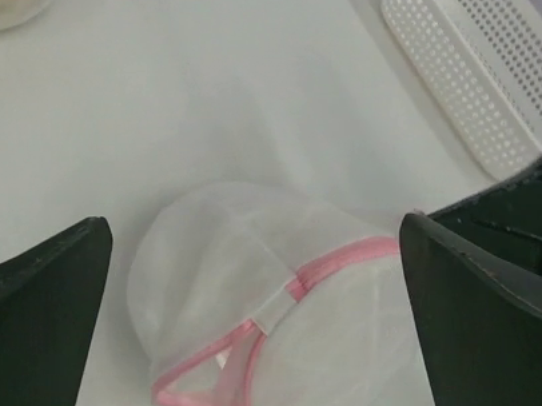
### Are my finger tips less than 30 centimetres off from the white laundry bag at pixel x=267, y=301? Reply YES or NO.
YES

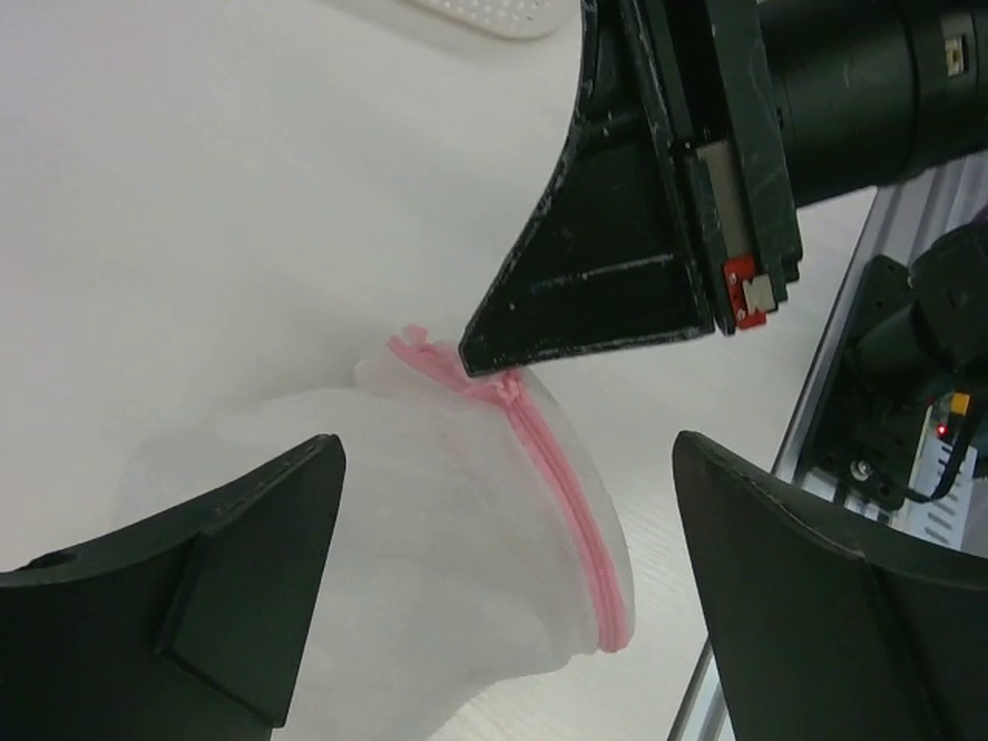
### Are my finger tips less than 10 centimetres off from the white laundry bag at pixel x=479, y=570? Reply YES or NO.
NO

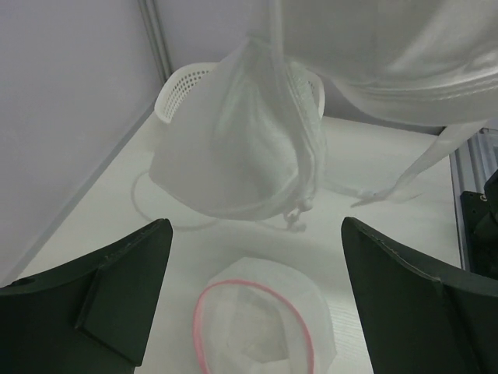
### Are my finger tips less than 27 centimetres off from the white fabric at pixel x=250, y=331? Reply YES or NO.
NO

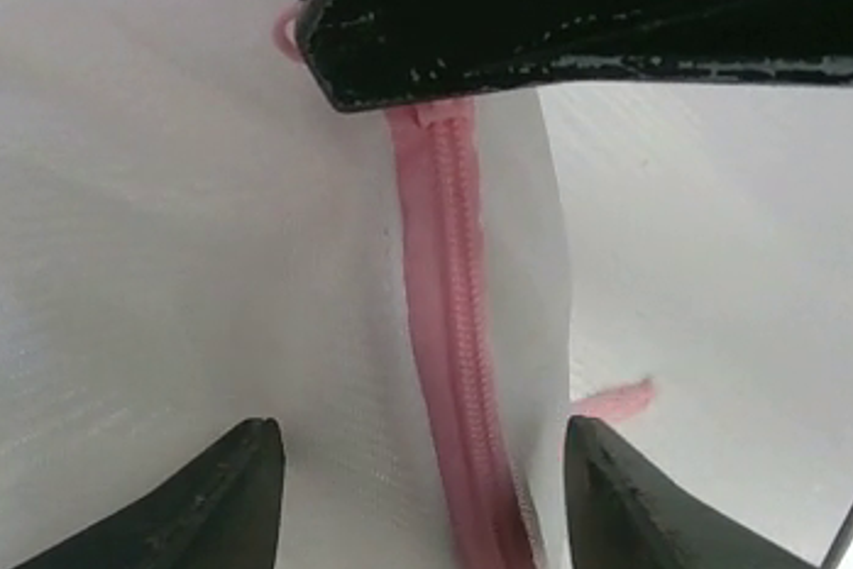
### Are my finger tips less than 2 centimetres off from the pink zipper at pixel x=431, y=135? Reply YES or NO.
NO

